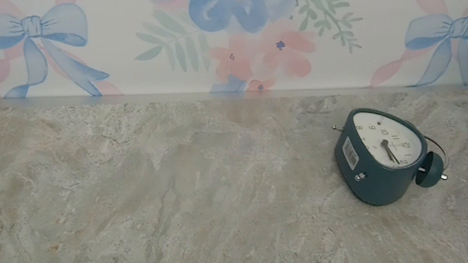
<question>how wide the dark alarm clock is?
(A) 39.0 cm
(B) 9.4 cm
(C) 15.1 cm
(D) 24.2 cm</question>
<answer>(B) 9.4 cm</answer>
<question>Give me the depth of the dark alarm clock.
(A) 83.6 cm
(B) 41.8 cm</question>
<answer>(B) 41.8 cm</answer>
